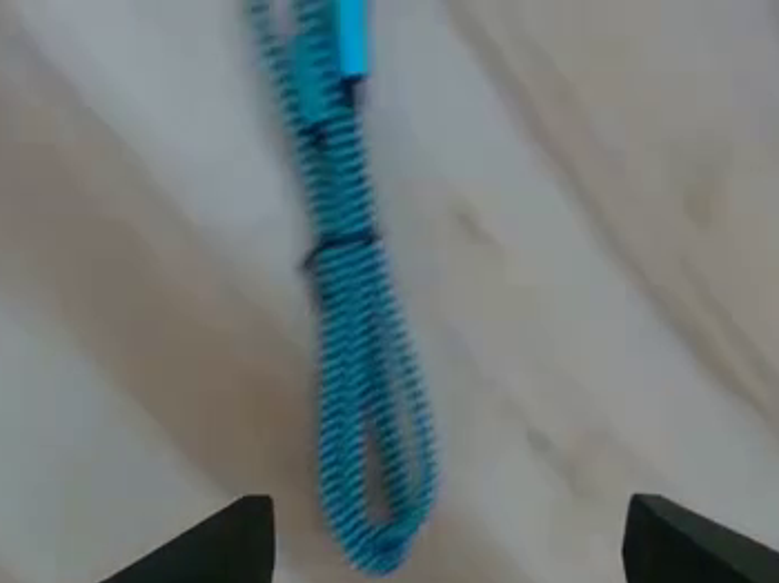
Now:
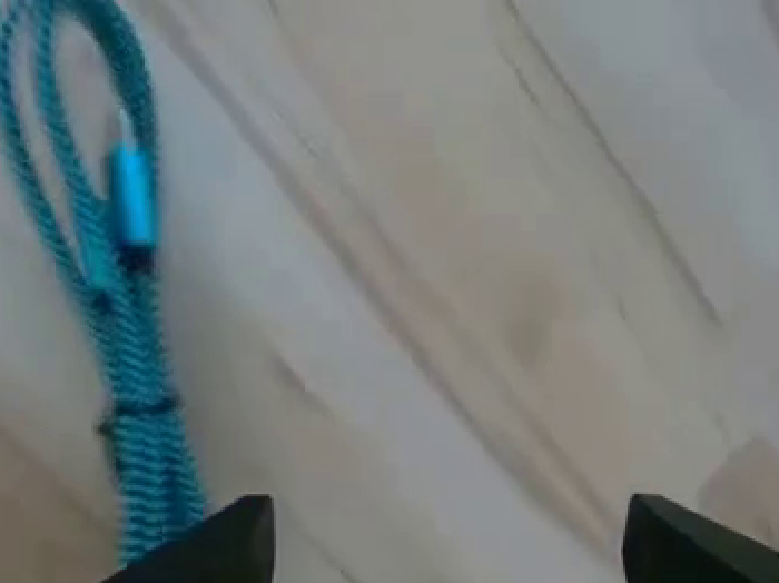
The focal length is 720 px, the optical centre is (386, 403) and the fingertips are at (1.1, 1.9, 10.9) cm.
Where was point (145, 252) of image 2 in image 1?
[358, 81]
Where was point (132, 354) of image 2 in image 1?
[338, 186]
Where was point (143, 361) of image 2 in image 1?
[348, 192]
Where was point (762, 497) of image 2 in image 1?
out of view
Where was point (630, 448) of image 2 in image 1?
out of view
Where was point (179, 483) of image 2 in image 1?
[376, 320]
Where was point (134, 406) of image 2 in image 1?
[339, 237]
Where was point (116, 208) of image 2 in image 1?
[336, 32]
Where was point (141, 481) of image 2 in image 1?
[341, 317]
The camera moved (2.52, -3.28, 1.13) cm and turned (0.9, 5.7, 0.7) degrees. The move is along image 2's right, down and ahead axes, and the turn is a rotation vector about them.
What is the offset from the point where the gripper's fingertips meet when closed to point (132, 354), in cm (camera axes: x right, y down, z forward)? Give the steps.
In image 1: (338, 186)
Lens distortion: small
Without the rotation = (338, 186) rotated by (-0.9, -5.7, -0.7) degrees = (263, 197)
Parallax in y = 197 - 354 = -157 px
Pixels from centre = 197 - 403 = -206 px
Depth = (focal length × move down - pixels from centre × move ahead) / parallax = (720 × (-3.28) - (-206) × 1.13) / (-157) = (-2361.6 - (-232.78)) / (-157) = -2128.82 / (-157) = 13.6 cm
Right of the camera = (x - centre x) × depth / focal length = (132 - 386) × 13.6 / 720 = -4.8 cm
Down from the camera = (y - centre y) × depth / focal length = (354 - 403) × 13.6 / 720 = -0.9 cm
From the fingertips = (right, down, depth) - fingertips = (-4.8, -0.9, 13.6) - (1.1, 1.9, 10.9) = (-5.9, -2.8, 2.7) cm
Between the fingers? no
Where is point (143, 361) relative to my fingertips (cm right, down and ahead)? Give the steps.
In image 1: (348, 192)
Lens distortion: small
Without the rotation = (348, 192) rotated by (-0.9, -5.7, -0.7) degrees = (273, 203)
Parallax in y = 203 - 361 = -158 px
Pixels from centre = 203 - 403 = -200 px
Depth = (focal length × move down - pixels from centre × move ahead) / parallax = (720 × (-3.28) - (-200) × 1.13) / (-158) = (-2361.6 - (-226)) / (-158) = -2135.6 / (-158) = 13.5 cm
Right of the camera = (x - centre x) × depth / focal length = (143 - 386) × 13.5 / 720 = -4.6 cm
Down from the camera = (y - centre y) × depth / focal length = (361 - 403) × 13.5 / 720 = -0.8 cm
From the fingertips = (right, down, depth) - fingertips = (-4.6, -0.8, 13.5) - (1.1, 1.9, 10.9) = (-5.7, -2.7, 2.6) cm
Between the fingers? no
